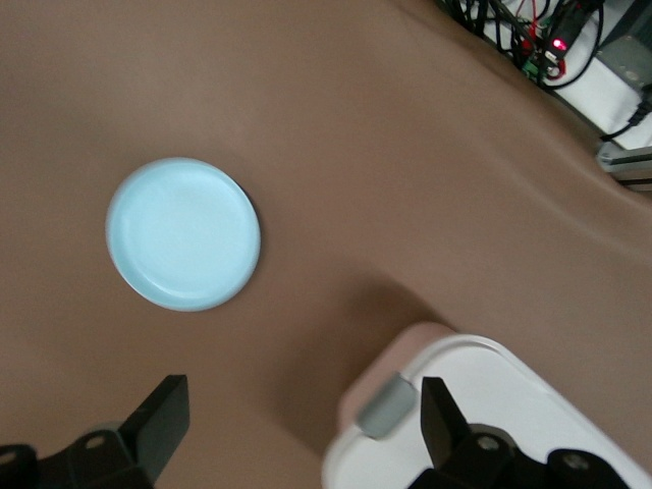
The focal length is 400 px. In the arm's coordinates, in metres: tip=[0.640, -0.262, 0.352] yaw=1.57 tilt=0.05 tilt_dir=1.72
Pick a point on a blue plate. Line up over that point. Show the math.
Blue plate: pixel (181, 223)
Where the gripper would land: (307, 275)
Error right in the image ≈ -0.157 m
Error up in the image ≈ 0.071 m
Image right, in the arm's axes = (cos(yaw), sin(yaw)) = (cos(1.57), sin(1.57)) = (0.001, 1.000)
Image up, in the arm's axes = (-sin(yaw), cos(yaw)) = (-1.000, 0.001)
Move = error right × image right + error up × image up = -0.157 × (0.001, 1.000) + 0.071 × (-1.000, 0.001) = (-0.071, -0.157) m
Goal = tip + move = (0.640, -0.262) + (-0.071, -0.157) = (0.569, -0.419) m
Length of the move = √((-0.071)² + (-0.157)²) = 0.172 m
Already lined up (within 0.02 m)? 0.172 ≥ 0.02, so no
